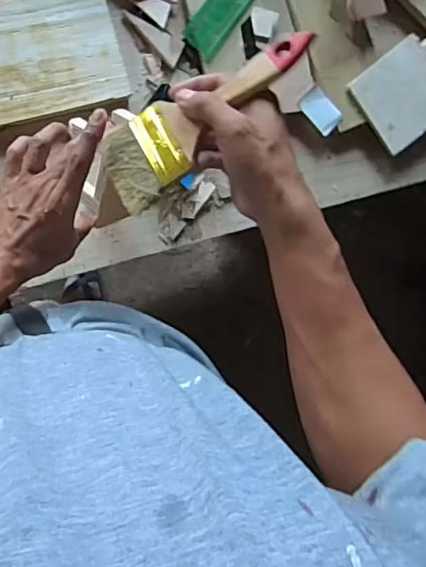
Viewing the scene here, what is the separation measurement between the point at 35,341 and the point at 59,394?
0.080 m

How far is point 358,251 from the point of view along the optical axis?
5.567ft

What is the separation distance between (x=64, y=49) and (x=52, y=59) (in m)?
0.019

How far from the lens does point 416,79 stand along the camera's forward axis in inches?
28.76

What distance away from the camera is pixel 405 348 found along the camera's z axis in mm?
1776

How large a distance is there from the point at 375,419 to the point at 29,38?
1.671ft

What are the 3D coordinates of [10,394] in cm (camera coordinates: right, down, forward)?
(-12.7, 6.8, 32.2)

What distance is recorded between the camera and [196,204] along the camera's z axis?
65.0 centimetres

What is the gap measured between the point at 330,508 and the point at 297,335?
186 millimetres

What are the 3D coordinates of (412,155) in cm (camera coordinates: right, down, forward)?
(26.4, -18.0, 76.5)

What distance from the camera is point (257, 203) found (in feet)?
1.371

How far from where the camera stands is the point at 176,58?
0.628 metres

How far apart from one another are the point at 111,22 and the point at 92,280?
871mm

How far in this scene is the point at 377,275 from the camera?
173.2cm

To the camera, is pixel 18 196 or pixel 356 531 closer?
pixel 356 531

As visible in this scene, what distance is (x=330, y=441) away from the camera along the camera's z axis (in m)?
0.421

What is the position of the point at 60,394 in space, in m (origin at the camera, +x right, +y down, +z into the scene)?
(-0.097, 0.068, 0.329)

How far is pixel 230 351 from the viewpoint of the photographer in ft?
4.917

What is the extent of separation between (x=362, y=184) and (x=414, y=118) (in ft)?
0.358
